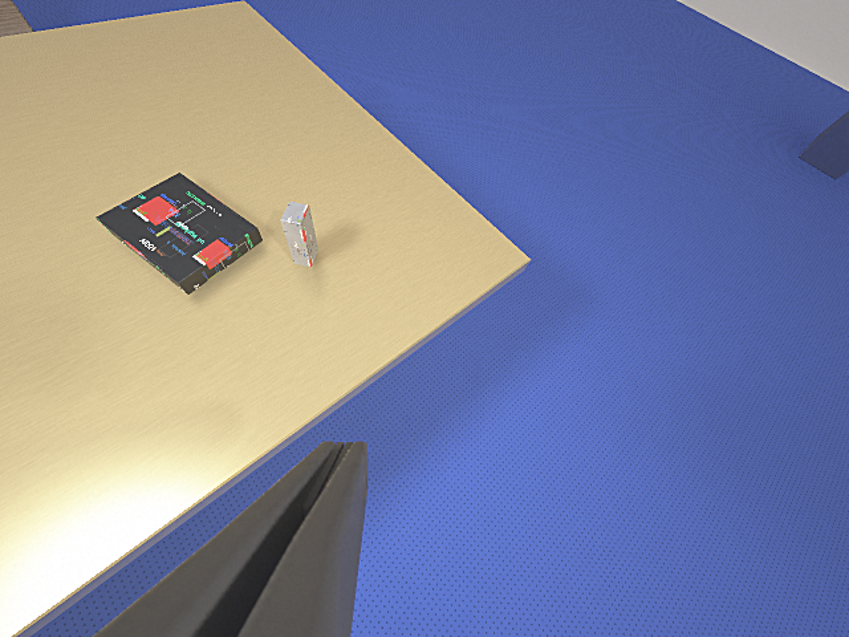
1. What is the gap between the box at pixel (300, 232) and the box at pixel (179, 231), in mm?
Around 49 millimeters.
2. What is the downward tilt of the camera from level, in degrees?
Around 61 degrees.
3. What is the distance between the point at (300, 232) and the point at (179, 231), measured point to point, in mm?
Around 153 millimeters.
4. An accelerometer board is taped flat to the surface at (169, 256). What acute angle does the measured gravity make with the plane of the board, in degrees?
Around 90 degrees.
